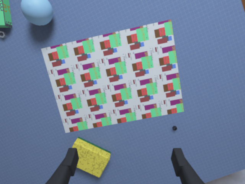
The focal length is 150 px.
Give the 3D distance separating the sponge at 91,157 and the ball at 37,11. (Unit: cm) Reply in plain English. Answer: The sponge at 91,157 and the ball at 37,11 are 32.7 centimetres apart.
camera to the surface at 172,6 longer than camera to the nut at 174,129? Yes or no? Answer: No
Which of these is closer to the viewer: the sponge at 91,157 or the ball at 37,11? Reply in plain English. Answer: The nearer to the camera, of the sponge at 91,157 and the ball at 37,11, is the ball.
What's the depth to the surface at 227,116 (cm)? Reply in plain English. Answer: From where the picture was taken, the surface at 227,116 is about 36.5 centimetres away.
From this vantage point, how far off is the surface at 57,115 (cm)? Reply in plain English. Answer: The image puts the surface at 57,115 at a depth of 38.1 centimetres.
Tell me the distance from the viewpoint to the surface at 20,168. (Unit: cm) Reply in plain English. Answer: Along the camera's viewing axis, the surface at 20,168 is 41.4 centimetres out.
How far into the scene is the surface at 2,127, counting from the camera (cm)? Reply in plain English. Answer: Judging by eye, the surface at 2,127 is 39.2 centimetres from the camera.
